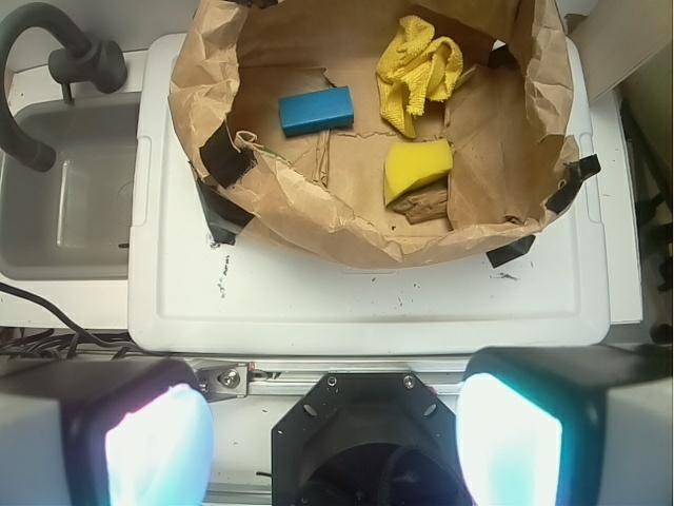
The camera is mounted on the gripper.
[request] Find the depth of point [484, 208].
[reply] 28.2 cm
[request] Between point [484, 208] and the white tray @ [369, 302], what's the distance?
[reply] 12.3 cm
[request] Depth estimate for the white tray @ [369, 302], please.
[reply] 28.4 cm
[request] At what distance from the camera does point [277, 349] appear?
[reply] 28.1 cm
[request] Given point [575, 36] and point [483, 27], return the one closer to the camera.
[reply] Point [483, 27]
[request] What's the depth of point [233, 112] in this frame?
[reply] 30.1 cm
